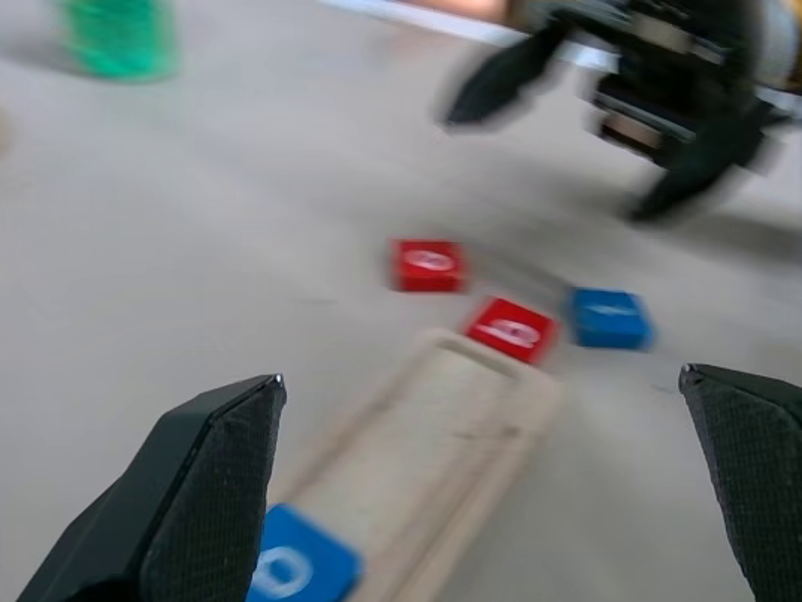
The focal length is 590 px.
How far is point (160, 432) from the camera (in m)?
0.07
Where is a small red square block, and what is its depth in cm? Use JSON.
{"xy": [508, 327], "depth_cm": 24.1}
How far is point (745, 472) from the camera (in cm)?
8.4
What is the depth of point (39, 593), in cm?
5.6
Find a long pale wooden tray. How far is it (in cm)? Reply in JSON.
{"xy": [405, 481], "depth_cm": 18.3}
